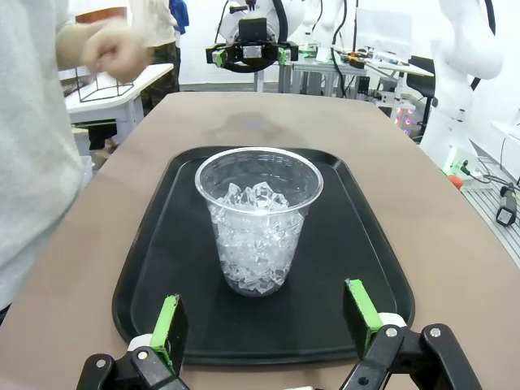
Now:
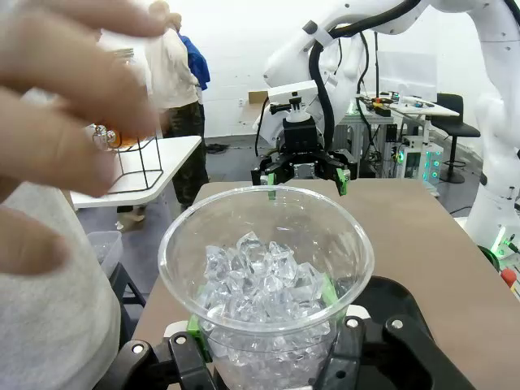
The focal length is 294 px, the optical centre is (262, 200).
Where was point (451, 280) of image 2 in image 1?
[390, 165]
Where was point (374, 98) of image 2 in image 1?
[350, 53]
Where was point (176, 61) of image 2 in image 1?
[157, 2]
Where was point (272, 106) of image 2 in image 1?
[231, 7]
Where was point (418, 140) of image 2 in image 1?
[390, 95]
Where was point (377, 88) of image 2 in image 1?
[354, 44]
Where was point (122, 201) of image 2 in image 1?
[93, 105]
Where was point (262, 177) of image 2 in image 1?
[213, 52]
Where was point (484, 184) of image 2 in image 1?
[435, 105]
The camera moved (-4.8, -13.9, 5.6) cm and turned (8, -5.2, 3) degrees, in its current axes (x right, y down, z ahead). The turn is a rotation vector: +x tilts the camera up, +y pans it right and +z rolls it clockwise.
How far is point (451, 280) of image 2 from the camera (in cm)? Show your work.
Same point in image 1: (390, 165)
Lens distortion: too large to triangulate
Depth by eye ≈ 39.7 cm
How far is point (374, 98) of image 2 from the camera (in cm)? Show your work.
Same point in image 1: (350, 53)
Lens distortion: too large to triangulate
Depth by eye ≈ 227.0 cm
